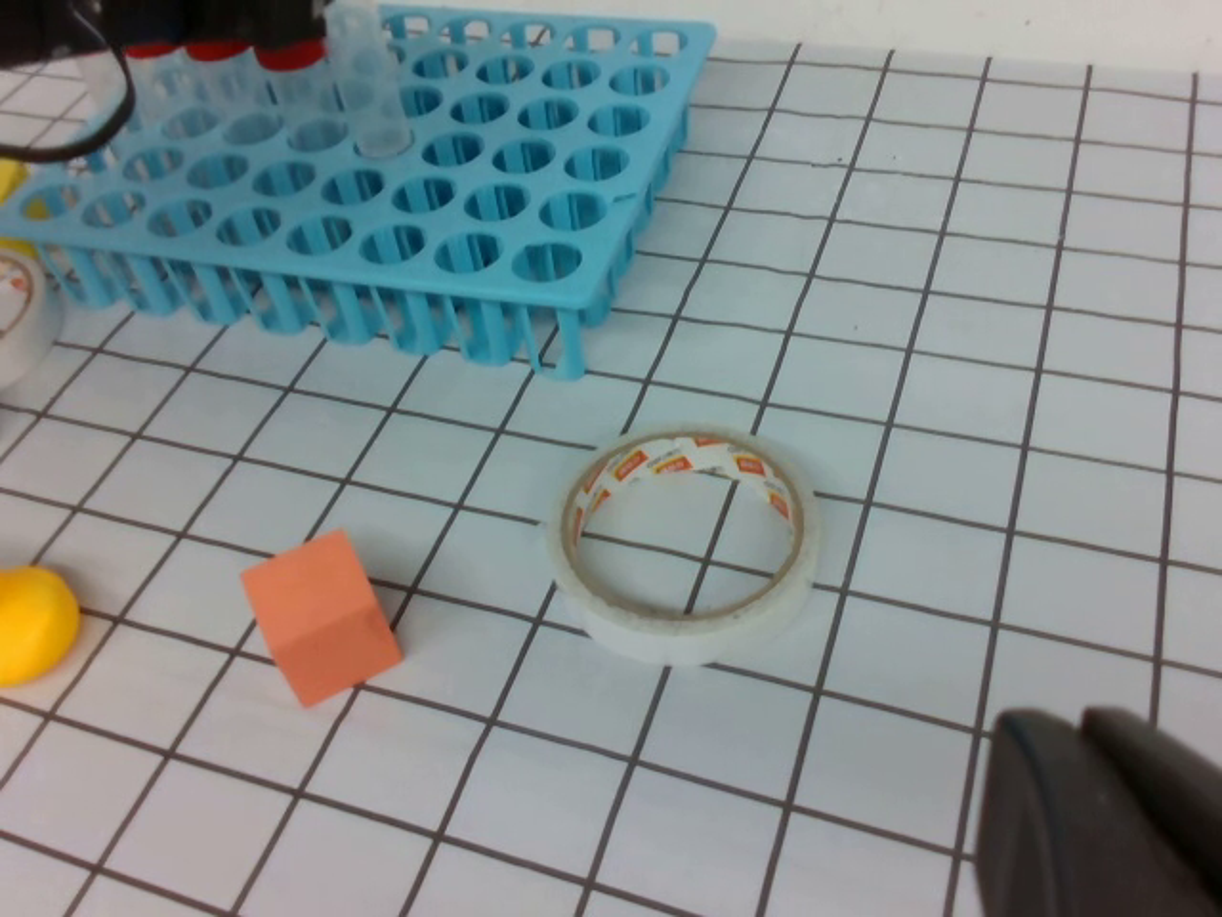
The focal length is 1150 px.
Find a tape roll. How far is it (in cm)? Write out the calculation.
Position in the image: (652, 635)
Opposite edges: (547, 546), (818, 546)
Span in pixels = 818 − 547 = 271 px
True span ≈ 9.2 cm
Depth = focal length × true span ÷ span in pixels = 1150 × 9.2 ÷ 271 = 39.0 cm
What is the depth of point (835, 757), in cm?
35.6
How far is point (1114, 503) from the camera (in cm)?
41.1
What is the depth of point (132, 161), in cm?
52.6
